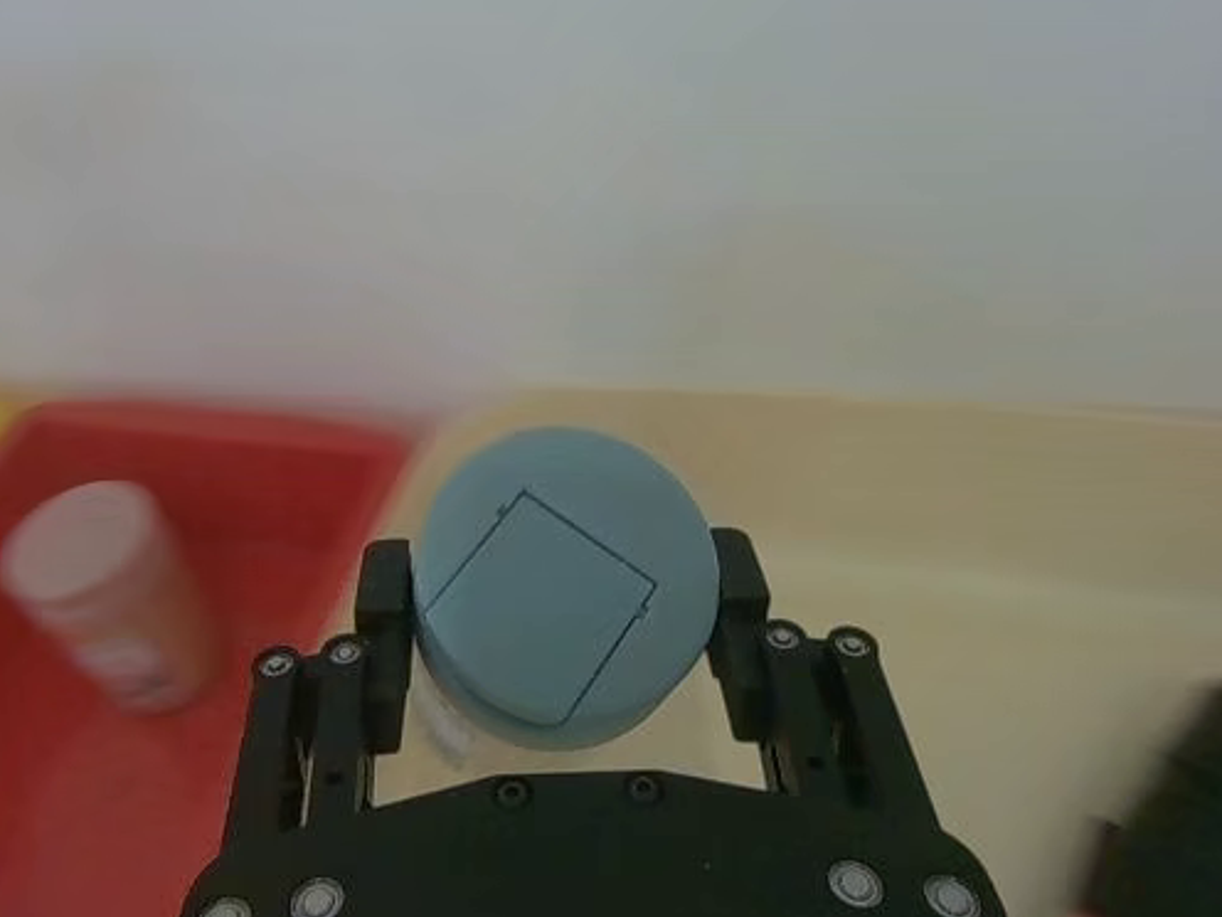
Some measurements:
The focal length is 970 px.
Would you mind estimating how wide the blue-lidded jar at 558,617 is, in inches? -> 2.0
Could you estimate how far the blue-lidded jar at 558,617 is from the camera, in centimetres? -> 15.2
